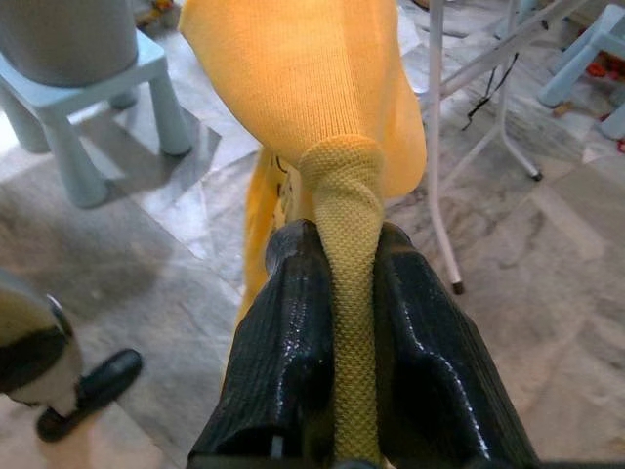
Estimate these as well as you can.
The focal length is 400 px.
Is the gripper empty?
No, it's holding fabric.
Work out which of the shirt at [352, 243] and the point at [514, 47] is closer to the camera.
The shirt at [352, 243]
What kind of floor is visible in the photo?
Grey marble-look tiles
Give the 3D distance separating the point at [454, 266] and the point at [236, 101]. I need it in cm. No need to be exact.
92 cm
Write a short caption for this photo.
A gripper with dark jaws pinches a piece of yellow fabric above the floor.
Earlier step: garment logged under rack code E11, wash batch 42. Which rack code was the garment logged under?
E11
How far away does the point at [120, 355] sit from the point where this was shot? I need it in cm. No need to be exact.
77 cm
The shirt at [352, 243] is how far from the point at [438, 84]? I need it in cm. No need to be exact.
81 cm
